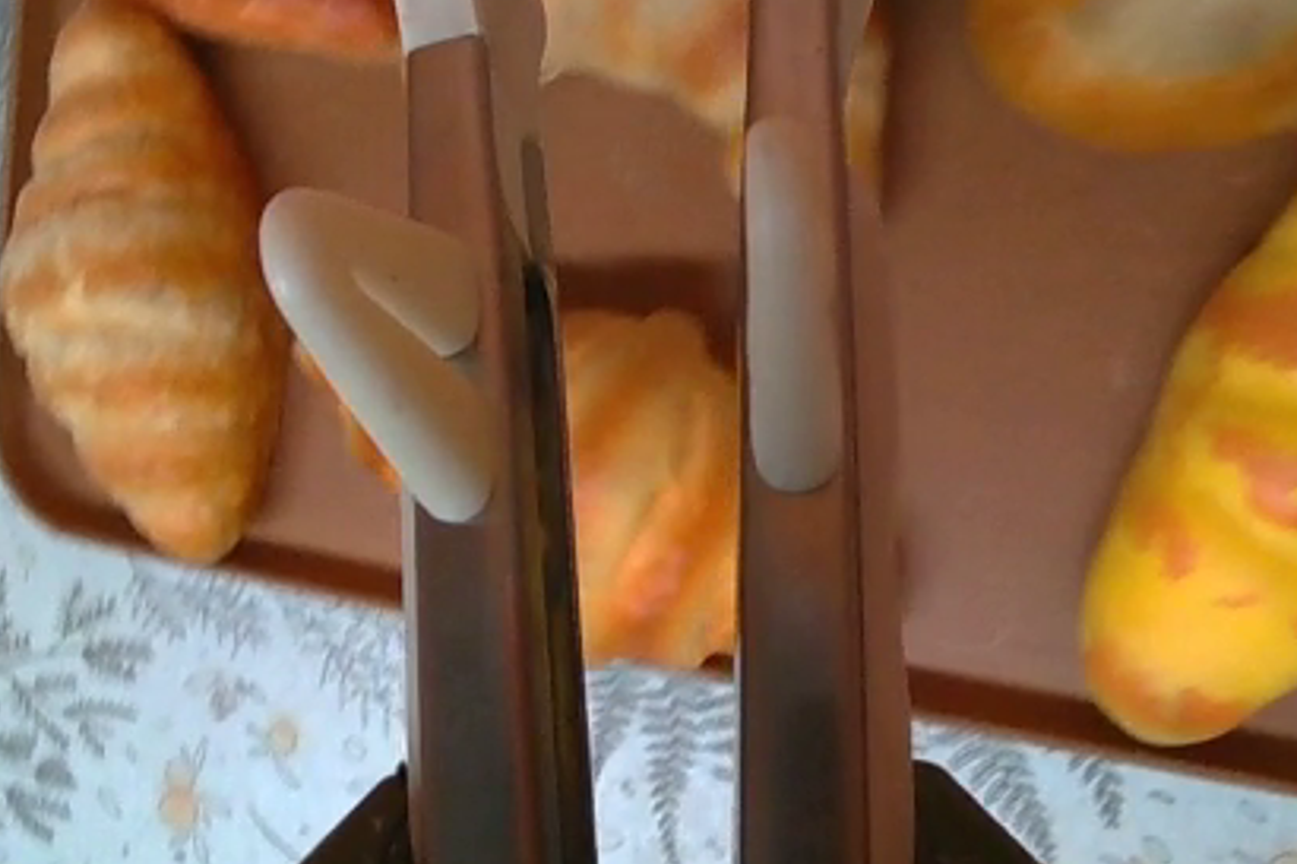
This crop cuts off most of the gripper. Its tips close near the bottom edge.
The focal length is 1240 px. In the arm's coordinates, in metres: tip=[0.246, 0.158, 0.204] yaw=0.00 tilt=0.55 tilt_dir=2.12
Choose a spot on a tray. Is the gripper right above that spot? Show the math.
Tray: at (1054, 261)
Spot straight below the gripper: (660, 829)
Error right in the image ≈ 0.031 m
Error up in the image ≈ 0.062 m
Image right, in the arm's axes = (cos(yaw), sin(yaw)) = (cos(0.00), sin(0.00)) = (1.000, 0.000)
Image up, in the arm's axes = (-sin(yaw), cos(yaw)) = (0.000, 1.000)
Move = error right × image right + error up × image up = 0.031 × (1.000, 0.000) + 0.062 × (0.000, 1.000) = (0.031, 0.062) m
New position = tip + move = (0.246, 0.158) + (0.031, 0.062) = (0.277, 0.220) m
Length of the move = √(0.031² + 0.062²) = 0.069 m
Lined up (within 0.02 m)? 0.069 ≥ 0.02, so no
